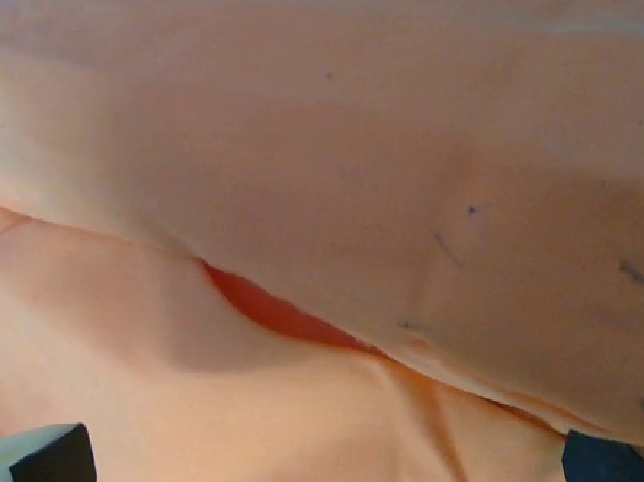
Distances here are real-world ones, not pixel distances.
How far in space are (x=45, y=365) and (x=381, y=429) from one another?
0.103 m

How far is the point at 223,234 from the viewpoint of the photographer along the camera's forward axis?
0.393ft

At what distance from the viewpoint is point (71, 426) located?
0.089 m

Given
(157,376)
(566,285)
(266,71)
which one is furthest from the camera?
(157,376)

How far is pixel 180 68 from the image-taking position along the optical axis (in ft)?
0.403

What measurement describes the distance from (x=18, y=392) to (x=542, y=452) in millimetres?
149

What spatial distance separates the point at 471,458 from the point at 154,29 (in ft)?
0.372

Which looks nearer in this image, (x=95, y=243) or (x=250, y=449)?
(x=250, y=449)

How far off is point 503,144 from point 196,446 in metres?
0.097

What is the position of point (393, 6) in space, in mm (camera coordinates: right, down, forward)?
(13, -43, 102)

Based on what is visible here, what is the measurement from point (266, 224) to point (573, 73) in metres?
0.061

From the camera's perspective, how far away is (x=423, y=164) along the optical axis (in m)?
0.097

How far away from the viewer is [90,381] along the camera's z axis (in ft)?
0.499

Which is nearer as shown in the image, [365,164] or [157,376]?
[365,164]

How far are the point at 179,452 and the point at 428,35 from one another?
109mm

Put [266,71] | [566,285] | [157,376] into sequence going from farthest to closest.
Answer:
[157,376], [266,71], [566,285]

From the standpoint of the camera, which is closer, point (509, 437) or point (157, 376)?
point (509, 437)

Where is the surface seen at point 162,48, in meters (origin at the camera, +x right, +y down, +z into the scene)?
(-0.036, -0.044, 0.127)

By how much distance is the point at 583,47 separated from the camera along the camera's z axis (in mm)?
86

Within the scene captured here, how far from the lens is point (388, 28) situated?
102 millimetres

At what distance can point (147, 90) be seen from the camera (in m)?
0.127

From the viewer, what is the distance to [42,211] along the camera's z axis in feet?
0.513

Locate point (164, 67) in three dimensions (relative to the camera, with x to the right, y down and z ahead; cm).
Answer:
(-3.5, -3.9, 12.5)
